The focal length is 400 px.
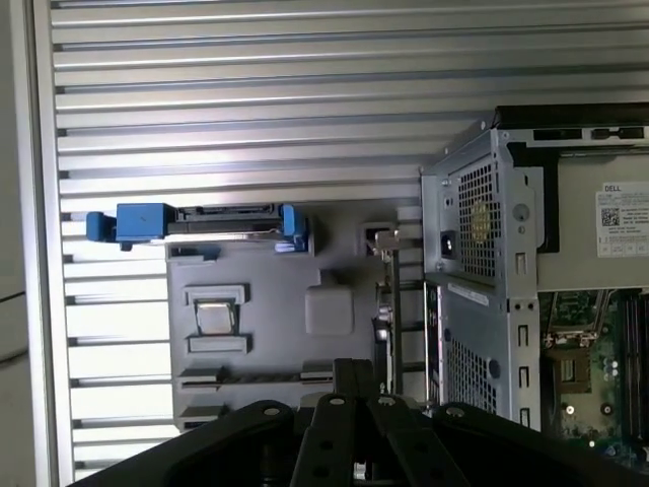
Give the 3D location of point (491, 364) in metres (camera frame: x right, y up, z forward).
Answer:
(0.096, -0.067, 0.230)

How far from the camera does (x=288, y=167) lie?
1.239ft

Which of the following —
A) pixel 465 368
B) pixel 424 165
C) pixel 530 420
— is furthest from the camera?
pixel 424 165

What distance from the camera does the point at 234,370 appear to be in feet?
1.219

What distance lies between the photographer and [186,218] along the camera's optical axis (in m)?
0.225

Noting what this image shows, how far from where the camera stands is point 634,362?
367mm

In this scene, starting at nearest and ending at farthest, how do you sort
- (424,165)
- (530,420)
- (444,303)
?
(530,420) < (444,303) < (424,165)

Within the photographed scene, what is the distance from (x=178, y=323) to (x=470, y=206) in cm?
27.2

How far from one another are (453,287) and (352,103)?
7.80 inches

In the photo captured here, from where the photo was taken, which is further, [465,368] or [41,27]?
[41,27]

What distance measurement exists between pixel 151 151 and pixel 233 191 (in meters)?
0.087

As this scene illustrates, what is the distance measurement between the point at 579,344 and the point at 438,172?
0.682 feet

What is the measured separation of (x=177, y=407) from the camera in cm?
37.1

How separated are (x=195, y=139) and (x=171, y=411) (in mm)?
260

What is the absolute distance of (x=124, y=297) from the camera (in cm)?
37.8

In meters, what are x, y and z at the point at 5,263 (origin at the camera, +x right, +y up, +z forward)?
(-0.917, -0.043, 1.136)

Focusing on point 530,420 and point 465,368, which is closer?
point 530,420

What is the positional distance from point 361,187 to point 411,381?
19.1 centimetres

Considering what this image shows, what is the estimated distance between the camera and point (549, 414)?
8.92 inches

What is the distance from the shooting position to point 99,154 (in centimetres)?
37.6

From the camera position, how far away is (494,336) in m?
0.226

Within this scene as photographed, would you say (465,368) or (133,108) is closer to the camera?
(465,368)

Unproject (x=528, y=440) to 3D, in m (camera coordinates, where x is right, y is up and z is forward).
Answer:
(0.047, -0.045, 0.092)
